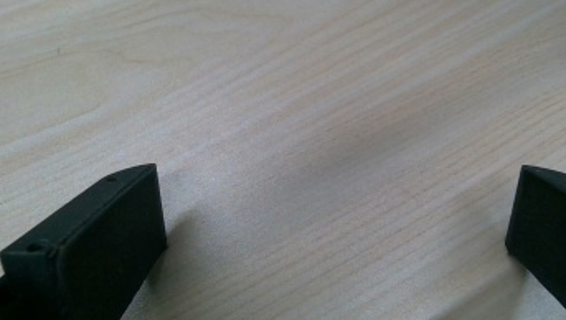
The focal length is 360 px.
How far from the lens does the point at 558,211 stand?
6.4 centimetres

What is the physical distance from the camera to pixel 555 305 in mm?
87

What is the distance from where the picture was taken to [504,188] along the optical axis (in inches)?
3.99

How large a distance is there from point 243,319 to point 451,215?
0.06m

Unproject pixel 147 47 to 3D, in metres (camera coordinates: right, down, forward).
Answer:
(-0.049, -0.041, 0.132)

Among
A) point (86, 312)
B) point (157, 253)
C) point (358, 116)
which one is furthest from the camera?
point (358, 116)

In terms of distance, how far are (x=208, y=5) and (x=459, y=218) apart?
0.12 meters

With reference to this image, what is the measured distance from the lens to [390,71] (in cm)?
12.2

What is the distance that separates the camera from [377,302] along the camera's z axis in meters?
0.09

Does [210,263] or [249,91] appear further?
[249,91]

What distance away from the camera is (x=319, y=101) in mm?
118

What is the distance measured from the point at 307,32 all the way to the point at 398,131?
5.1 centimetres

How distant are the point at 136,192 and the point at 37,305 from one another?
26mm

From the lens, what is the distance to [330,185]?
0.10 m

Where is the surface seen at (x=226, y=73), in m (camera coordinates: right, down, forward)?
(-0.019, -0.030, 0.125)

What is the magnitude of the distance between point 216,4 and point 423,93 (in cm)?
8.5

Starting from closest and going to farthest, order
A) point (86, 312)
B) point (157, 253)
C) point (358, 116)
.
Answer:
point (86, 312), point (157, 253), point (358, 116)

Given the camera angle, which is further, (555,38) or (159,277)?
(555,38)

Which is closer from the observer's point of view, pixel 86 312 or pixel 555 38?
pixel 86 312

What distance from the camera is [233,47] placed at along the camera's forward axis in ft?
0.43

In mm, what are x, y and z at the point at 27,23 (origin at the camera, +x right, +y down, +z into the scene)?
(-96, -51, 139)

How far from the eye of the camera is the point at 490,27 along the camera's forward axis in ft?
0.42

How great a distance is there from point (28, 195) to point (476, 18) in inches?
6.38
